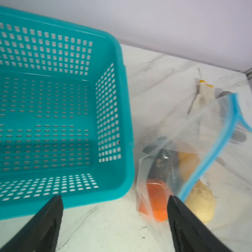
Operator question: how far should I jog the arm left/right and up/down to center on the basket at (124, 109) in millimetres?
right: 14; up: 5
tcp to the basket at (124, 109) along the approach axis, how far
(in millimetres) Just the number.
151
